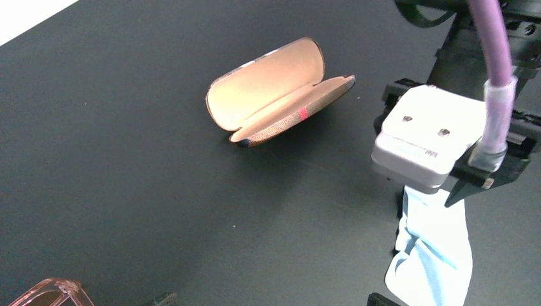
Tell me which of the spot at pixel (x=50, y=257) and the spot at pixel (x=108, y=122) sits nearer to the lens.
The spot at pixel (x=50, y=257).

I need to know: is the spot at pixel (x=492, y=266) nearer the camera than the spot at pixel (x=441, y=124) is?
No.

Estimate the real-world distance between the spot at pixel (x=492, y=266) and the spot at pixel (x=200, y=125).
0.335 metres.

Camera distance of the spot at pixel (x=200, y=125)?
0.321 metres.

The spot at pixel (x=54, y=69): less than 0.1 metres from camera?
No.

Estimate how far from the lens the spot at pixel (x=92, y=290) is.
0.235 metres.

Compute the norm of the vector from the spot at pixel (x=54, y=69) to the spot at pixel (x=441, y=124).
0.428 metres.

